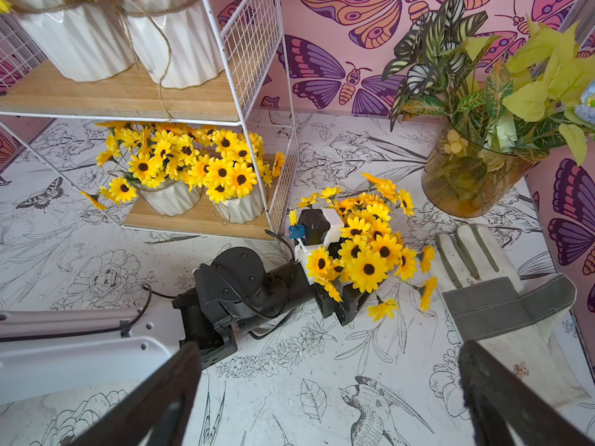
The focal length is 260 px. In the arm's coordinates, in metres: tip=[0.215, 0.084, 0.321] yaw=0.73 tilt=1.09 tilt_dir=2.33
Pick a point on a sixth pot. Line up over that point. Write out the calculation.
Sixth pot: pixel (367, 257)
Spot straight below the gripper: (342, 396)
Gap right in the picture ≈ 0.031 m
Gap up in the picture ≈ 0.109 m
Picture right, in the arm's axes = (cos(yaw), sin(yaw)) = (cos(0.73), sin(0.73)) = (0.745, 0.667)
Picture up, in the arm's axes = (-sin(yaw), cos(yaw)) = (-0.667, 0.745)
Move = gap right * picture right + gap up * picture up = 0.031 * (0.745, 0.667) + 0.109 * (-0.667, 0.745) = (-0.050, 0.102) m
New position = tip + move = (0.215, 0.084) + (-0.050, 0.102) = (0.165, 0.186) m
Distance to move = sqrt((-0.050)^2 + 0.102^2) = 0.114 m
Lined up before moving (within 0.02 m)? 0.114 >= 0.02, so no
